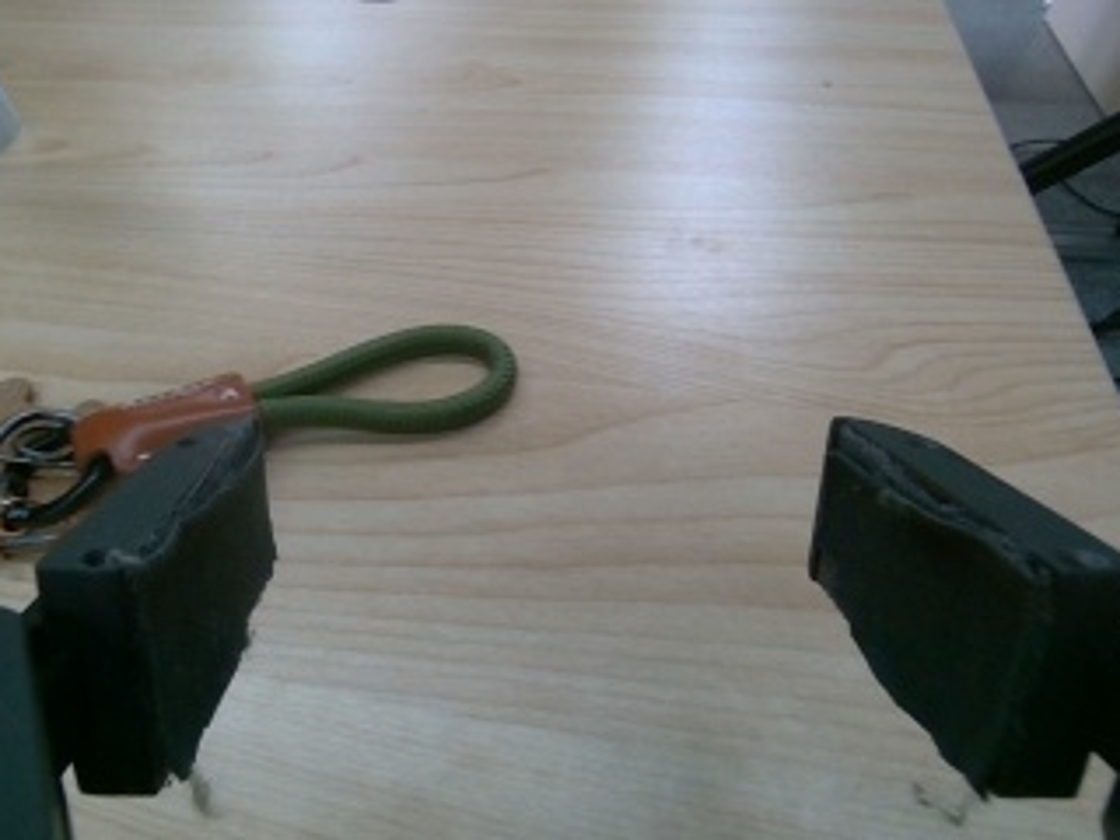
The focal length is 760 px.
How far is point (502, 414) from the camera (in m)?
0.184
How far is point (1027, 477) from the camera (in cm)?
16.4
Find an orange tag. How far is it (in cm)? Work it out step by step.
Location: (124, 432)
Opposite edges: (76, 450), (254, 400)
Size in the image = √((254 - 76)² + (450 - 400)²) = 185 px
Physical size ≈ 3.9 cm
Distance = focal length × physical size / size in the image = 760 × 3.9 / 185 = 16.0 cm
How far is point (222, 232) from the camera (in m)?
0.242
